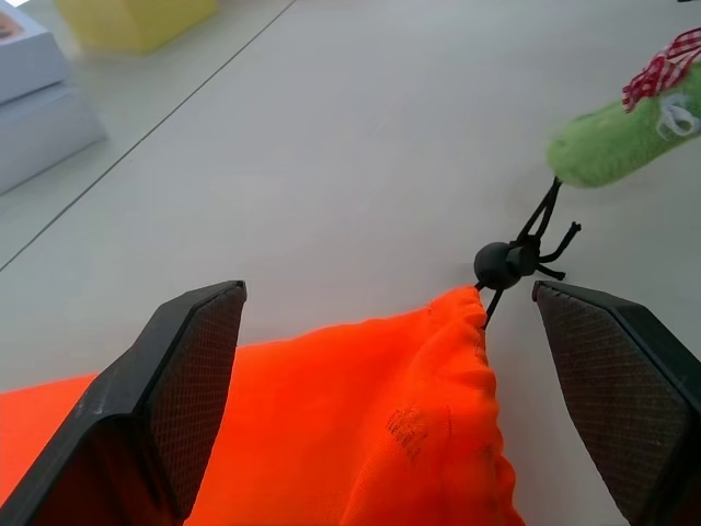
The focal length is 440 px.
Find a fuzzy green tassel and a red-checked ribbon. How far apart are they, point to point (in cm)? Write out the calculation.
Fuzzy green tassel: pixel (605, 145), depth ≈ 14.6 cm
Red-checked ribbon: pixel (670, 65), depth ≈ 13.0 cm
Gap across the image ≈ 2.2 cm
Depth gap = 14.6 - 13.0 = 1.6 cm
Straight-line distance = √(gap across the image² + depth gap²) = √(2.2² + 1.6²) = 2.7 cm
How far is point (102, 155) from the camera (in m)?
0.27
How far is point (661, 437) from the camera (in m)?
0.06
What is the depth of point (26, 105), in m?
0.26
